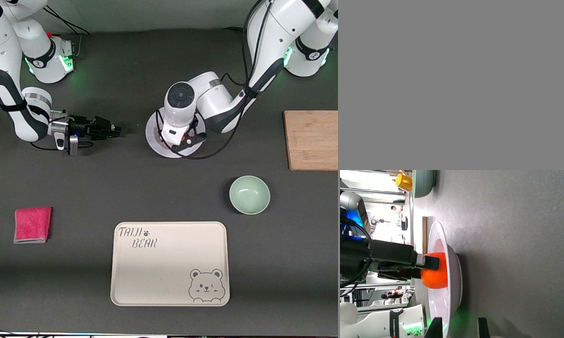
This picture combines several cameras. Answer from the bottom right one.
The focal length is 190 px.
In three-dimensional space, how far apart are the orange seen at (434, 277) and the point at (471, 326)? No need to be exact.
Approx. 10 cm
In three-dimensional space, how far apart are the point at (526, 256) and the point at (435, 305)? No need to be exact.
Approx. 29 cm
In three-dimensional space, how far apart are the point at (486, 327) and the point at (476, 200)? No need to be exact.
Approx. 17 cm
In three-dimensional space, how far apart are the point at (405, 271) and the point at (469, 248)? No need to be exact.
Approx. 13 cm
